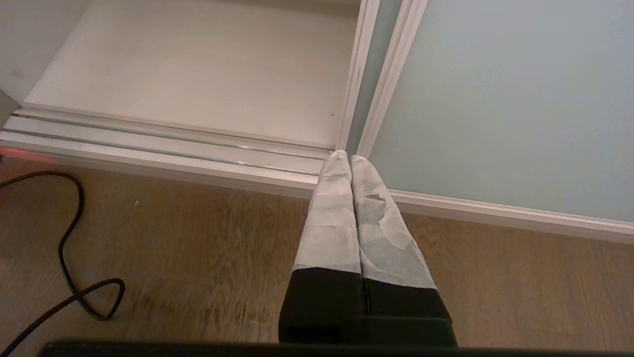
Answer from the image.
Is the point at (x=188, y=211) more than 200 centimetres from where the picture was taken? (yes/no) No.
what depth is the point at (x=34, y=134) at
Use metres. 0.729 metres.
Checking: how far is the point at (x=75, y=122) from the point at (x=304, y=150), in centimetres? 54.3 centimetres.
